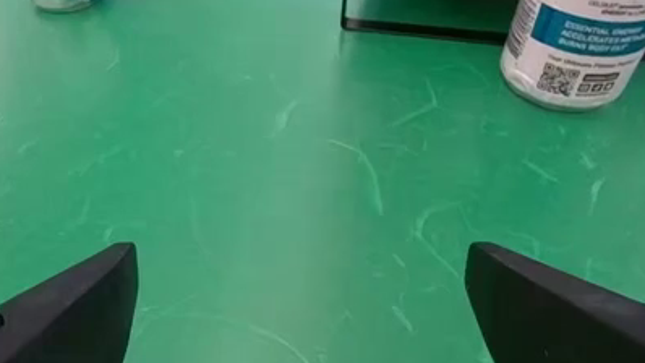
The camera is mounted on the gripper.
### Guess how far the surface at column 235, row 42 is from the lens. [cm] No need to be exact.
Estimated at 31 cm.

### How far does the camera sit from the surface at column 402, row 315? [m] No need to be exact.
It's 0.20 m away.

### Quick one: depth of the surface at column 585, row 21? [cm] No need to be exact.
About 24 cm.

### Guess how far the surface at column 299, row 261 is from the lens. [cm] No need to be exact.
About 21 cm from the camera.

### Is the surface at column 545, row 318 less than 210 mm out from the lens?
yes

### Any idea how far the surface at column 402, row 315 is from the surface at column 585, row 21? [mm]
Approximately 150 mm.

